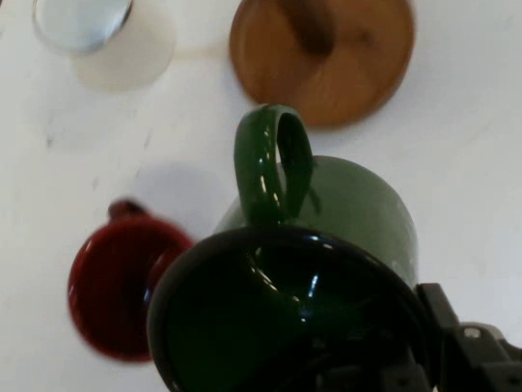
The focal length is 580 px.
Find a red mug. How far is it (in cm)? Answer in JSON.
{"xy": [112, 284], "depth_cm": 42.2}
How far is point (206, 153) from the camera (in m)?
0.481
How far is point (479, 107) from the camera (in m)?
0.431
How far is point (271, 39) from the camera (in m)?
0.463
